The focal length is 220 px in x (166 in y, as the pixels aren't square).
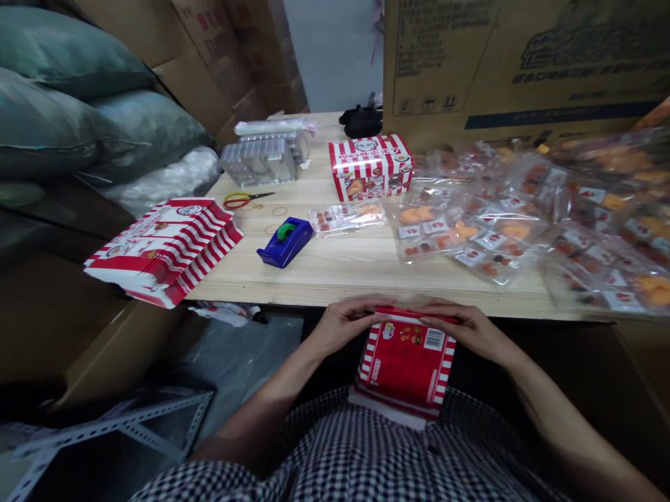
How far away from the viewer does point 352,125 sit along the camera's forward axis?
81.2 cm

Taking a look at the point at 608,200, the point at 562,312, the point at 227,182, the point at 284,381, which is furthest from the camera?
the point at 227,182

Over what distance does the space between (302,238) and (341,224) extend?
0.112 m

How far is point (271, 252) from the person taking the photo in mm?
493

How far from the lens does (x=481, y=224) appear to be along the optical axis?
479 mm

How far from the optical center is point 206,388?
1.027 meters

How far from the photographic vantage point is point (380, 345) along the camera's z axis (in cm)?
34.8

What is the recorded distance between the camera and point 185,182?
2.885ft

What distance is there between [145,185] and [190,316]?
75.5 centimetres

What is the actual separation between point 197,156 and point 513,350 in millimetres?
1259

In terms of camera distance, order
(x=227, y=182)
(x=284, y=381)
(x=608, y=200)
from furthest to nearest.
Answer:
1. (x=227, y=182)
2. (x=608, y=200)
3. (x=284, y=381)

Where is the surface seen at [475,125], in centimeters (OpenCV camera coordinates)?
(39.3, -46.5, 57.8)

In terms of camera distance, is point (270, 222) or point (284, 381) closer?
point (284, 381)

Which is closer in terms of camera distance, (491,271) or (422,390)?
(422,390)

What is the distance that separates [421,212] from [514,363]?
1.342ft

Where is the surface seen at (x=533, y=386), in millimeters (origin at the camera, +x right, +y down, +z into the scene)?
(236, 214, 245)

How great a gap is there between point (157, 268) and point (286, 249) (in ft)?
0.779

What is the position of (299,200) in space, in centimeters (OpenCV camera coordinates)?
(-10.6, -20.4, 67.8)

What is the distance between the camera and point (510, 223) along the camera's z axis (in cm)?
45.7

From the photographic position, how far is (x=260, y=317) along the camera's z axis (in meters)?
1.099

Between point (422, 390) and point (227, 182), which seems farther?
point (227, 182)

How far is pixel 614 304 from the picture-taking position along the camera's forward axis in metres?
0.350

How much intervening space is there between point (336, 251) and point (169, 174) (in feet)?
2.547
